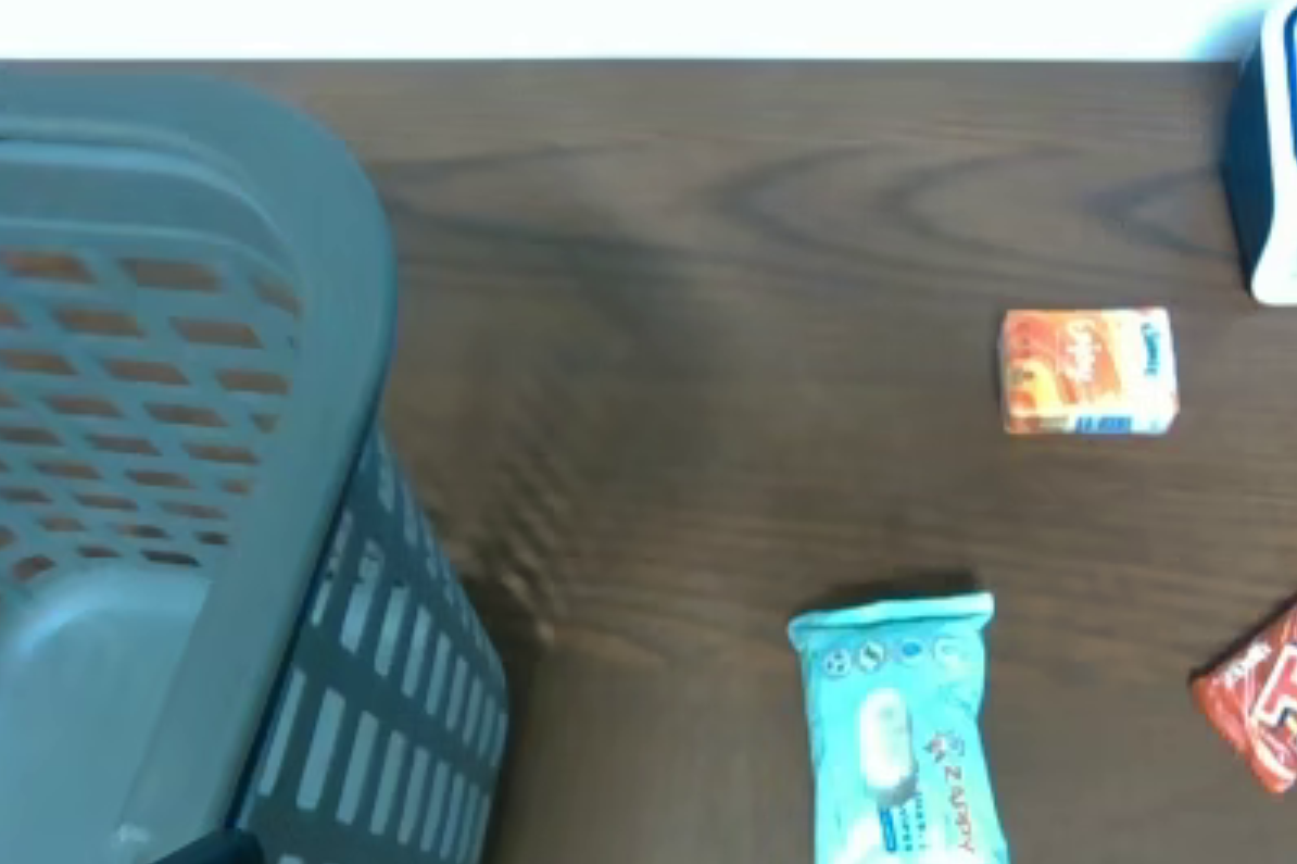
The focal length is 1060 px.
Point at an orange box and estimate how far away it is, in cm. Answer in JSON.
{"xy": [1083, 357], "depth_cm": 47.7}
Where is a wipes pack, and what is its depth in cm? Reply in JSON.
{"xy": [910, 846], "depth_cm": 39.2}
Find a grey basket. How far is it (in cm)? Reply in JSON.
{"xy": [99, 630], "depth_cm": 46.0}
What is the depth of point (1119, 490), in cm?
48.0
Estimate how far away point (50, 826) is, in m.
0.429
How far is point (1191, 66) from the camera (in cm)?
57.8
